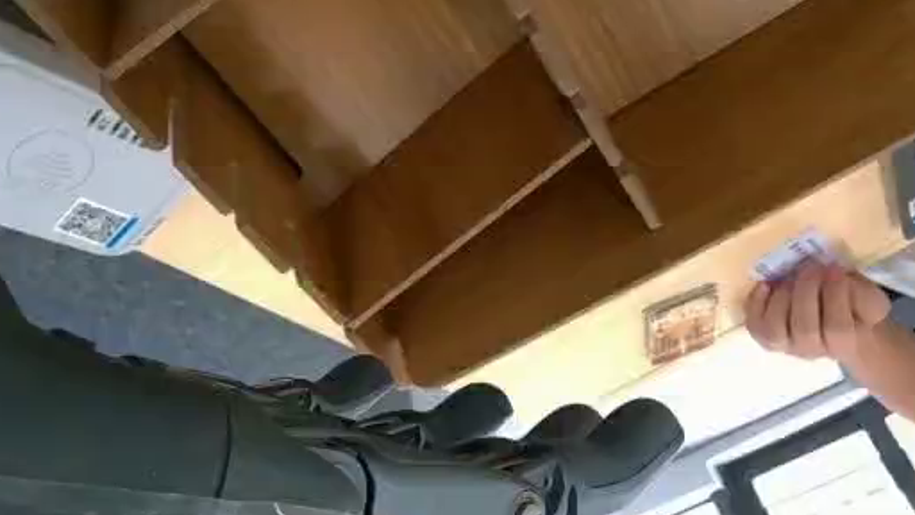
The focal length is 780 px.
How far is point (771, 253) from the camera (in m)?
0.543
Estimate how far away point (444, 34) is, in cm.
24.9
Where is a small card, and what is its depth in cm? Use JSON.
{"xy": [808, 245], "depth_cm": 54.9}
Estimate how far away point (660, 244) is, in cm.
23.6
